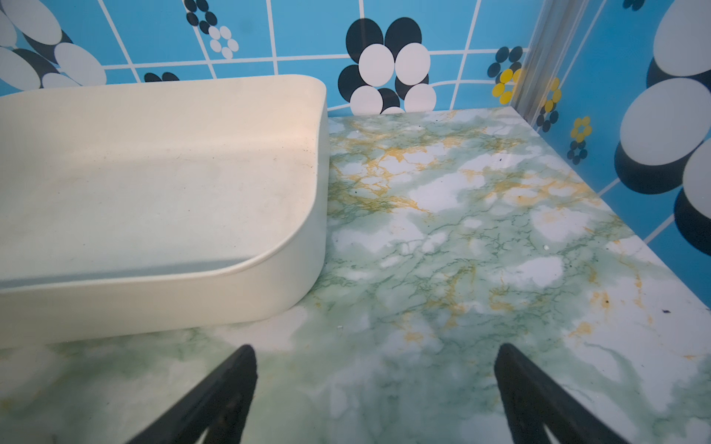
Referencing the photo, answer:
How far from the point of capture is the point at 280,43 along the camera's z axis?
35.2 cm

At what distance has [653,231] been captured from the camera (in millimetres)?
260

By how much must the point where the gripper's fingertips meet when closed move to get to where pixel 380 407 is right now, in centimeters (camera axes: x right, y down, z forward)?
(0.8, 5.6, 5.4)

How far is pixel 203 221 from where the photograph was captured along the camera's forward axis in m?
0.238

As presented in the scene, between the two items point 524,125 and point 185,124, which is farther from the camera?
point 524,125

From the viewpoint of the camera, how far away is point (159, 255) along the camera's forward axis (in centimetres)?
21.2

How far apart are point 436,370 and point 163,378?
176 mm

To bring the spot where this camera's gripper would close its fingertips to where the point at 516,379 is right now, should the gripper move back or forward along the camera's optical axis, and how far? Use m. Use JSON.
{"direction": "back", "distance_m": 0.018}

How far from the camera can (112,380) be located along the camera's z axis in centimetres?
15.8

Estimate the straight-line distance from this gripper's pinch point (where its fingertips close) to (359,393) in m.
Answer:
0.078

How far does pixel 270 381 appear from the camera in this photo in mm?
158

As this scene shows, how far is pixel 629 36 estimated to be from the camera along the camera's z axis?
0.908 ft

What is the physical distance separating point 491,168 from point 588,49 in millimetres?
203

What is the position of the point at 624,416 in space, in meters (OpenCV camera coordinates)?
(0.153, 0.110, 0.147)

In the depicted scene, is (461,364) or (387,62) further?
(387,62)

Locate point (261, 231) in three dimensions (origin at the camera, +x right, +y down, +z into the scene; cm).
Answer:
(-9.7, 1.2, 23.2)

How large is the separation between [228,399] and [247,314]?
0.224ft

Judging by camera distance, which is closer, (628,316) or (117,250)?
(628,316)

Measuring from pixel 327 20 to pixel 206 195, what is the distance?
0.270 m

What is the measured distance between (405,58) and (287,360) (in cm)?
39.7

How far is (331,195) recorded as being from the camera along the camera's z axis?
270 millimetres

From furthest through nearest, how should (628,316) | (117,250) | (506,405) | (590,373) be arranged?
(117,250) > (628,316) > (590,373) > (506,405)

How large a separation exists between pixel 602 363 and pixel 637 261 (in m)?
0.111

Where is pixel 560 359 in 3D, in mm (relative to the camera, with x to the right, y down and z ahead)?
(131, 89, 167)

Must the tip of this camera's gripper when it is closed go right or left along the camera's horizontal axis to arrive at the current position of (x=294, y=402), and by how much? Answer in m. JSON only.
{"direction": "left", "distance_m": 0.044}

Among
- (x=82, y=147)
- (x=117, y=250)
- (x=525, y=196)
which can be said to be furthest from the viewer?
(x=82, y=147)

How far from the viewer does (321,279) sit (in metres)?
0.205
